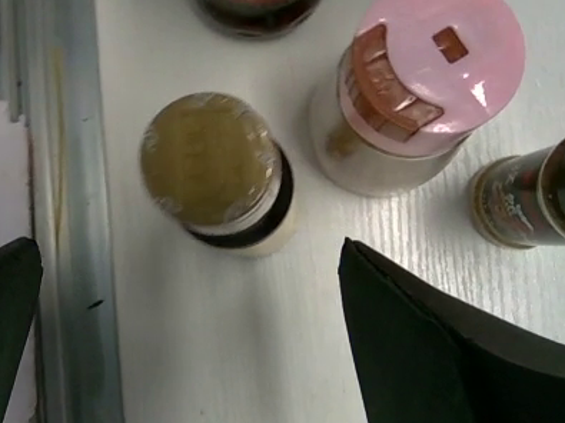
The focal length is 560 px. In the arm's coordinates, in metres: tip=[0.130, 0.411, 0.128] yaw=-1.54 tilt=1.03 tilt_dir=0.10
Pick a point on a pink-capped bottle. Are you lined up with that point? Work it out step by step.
Pink-capped bottle: pixel (432, 62)
Going straight down, the gripper lands at: (227, 261)
Offset right in the image ~ 0.067 m
Offset up in the image ~ 0.052 m
Image right, in the arm's axes = (cos(yaw), sin(yaw)) = (cos(-1.54), sin(-1.54)) = (0.031, -1.000)
Image up, in the arm's axes = (-sin(yaw), cos(yaw)) = (1.000, 0.031)
Move = offset right * image right + offset up * image up = 0.067 * (0.031, -1.000) + 0.052 * (1.000, 0.031) = (0.054, -0.065) m
Goal = tip + move = (0.130, 0.411) + (0.054, -0.065) = (0.184, 0.346) m
Distance to move = sqrt(0.054**2 + (-0.065)**2) = 0.085 m
Lined up (within 0.02 m)? 0.085 >= 0.02, so no
